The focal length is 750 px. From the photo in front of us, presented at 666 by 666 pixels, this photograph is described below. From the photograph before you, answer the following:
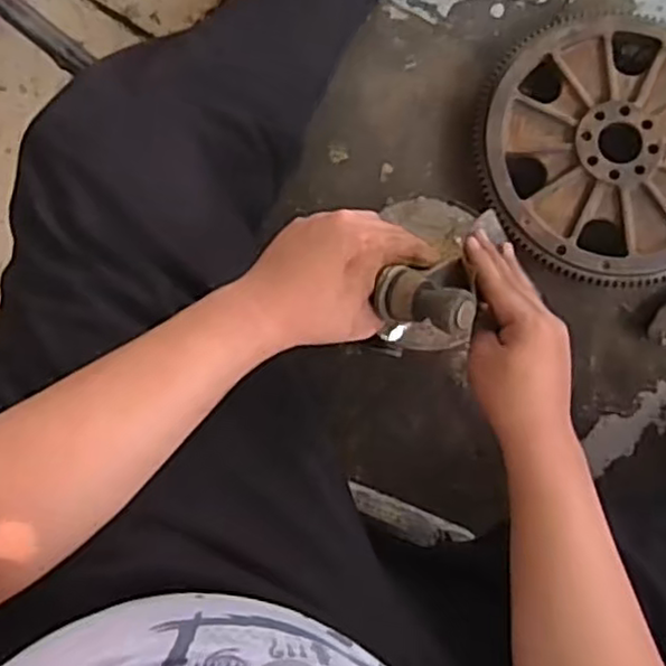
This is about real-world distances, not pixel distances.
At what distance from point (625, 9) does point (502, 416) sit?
0.573 metres

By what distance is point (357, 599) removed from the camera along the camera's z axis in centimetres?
52.7

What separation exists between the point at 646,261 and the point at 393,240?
1.354 feet

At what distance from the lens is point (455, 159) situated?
0.852 meters

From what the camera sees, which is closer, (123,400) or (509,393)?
(123,400)

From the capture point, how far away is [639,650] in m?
0.461

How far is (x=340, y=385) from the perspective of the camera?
854 mm

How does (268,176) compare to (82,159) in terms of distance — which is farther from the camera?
(268,176)

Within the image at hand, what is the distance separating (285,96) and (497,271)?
288 millimetres

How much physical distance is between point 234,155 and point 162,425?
273 mm

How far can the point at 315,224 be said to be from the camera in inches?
21.11

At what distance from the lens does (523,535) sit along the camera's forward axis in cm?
51.2

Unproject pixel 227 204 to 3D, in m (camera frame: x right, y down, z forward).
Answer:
(-0.093, -0.115, 0.659)

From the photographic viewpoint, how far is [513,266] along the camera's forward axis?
23.49 inches

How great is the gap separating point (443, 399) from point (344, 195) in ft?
0.862

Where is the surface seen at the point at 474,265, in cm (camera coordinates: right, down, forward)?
(10.8, -5.2, 56.8)

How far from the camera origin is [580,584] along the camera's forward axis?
1.574ft

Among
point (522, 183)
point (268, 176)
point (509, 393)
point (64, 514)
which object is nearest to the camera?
point (64, 514)

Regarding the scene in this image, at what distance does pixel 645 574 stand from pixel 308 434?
265mm

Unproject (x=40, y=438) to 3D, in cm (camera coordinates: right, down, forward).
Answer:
(-17.4, 6.2, 45.3)

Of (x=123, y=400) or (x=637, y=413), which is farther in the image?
(x=637, y=413)

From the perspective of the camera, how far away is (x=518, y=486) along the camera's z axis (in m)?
0.520

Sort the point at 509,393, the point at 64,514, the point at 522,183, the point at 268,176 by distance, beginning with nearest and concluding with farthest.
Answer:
the point at 64,514 < the point at 509,393 < the point at 268,176 < the point at 522,183
